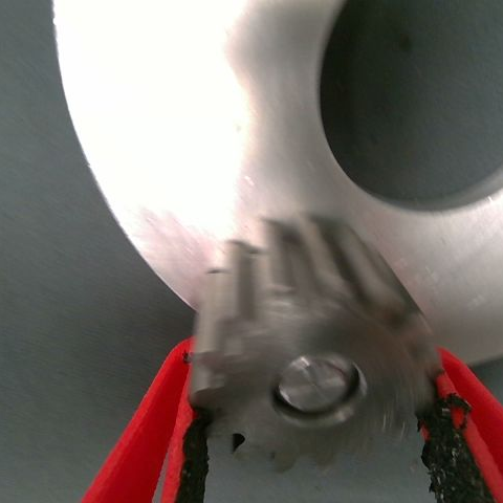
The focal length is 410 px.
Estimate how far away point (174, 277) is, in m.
0.088
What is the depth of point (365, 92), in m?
0.082
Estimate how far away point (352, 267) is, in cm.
7.4
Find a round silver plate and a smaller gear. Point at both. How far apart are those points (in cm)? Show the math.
Round silver plate: pixel (193, 94), depth ~ 7.3 cm
Smaller gear: pixel (315, 358), depth ~ 6.7 cm
Gap across the image ~ 5.0 cm
Depth gap = 7.3 - 6.7 = 0.6 cm
Straight-line distance = sqrt(gap across the image**2 + depth gap**2) = sqrt(5.0**2 + 0.6**2) = 5.0 cm
